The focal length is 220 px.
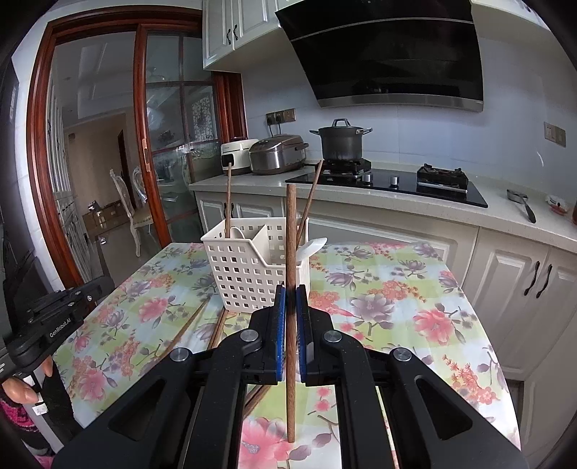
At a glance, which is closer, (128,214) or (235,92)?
(235,92)

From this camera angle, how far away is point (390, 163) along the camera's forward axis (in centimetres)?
108.9

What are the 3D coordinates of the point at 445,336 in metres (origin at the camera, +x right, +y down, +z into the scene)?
(0.242, 0.152, 0.260)

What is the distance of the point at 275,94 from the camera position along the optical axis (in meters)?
1.34

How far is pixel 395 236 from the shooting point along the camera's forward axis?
2.208 ft

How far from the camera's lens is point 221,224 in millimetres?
368

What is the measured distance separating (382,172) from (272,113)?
93.9 centimetres

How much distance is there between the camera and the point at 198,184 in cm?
130.9

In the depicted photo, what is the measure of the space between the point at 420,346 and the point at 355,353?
0.28 meters

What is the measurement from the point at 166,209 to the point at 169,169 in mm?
288

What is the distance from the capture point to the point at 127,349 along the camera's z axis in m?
0.28

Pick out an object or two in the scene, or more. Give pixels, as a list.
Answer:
- brown chopstick [290, 253]

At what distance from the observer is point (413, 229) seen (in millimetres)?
623

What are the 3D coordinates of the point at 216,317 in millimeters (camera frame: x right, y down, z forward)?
(-130, 140, 364)

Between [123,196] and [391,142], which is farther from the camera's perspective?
[123,196]

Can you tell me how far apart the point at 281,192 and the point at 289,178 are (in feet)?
0.54

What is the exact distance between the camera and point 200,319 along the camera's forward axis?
35.9cm

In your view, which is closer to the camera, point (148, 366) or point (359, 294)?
point (148, 366)
